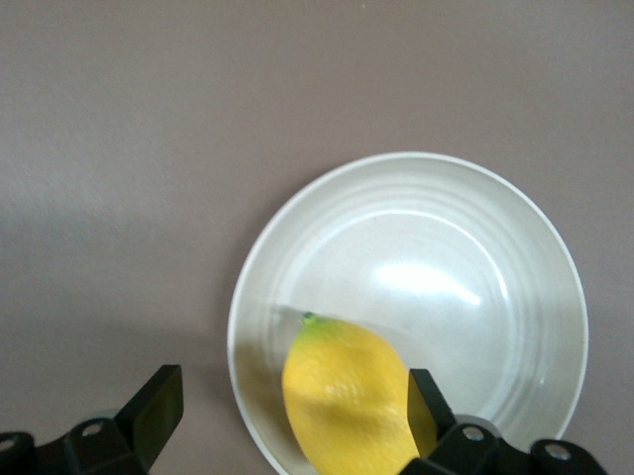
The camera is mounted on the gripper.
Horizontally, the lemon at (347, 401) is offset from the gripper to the right.
